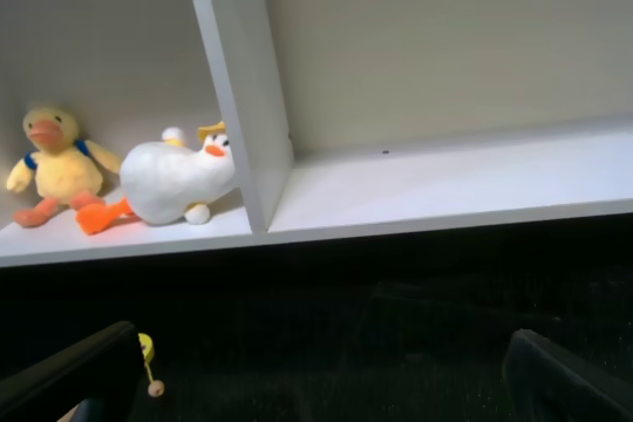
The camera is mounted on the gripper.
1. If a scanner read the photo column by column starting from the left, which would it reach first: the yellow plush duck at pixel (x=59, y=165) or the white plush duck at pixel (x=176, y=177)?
The yellow plush duck
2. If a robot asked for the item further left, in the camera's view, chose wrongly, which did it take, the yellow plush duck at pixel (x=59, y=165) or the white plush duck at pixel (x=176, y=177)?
The white plush duck
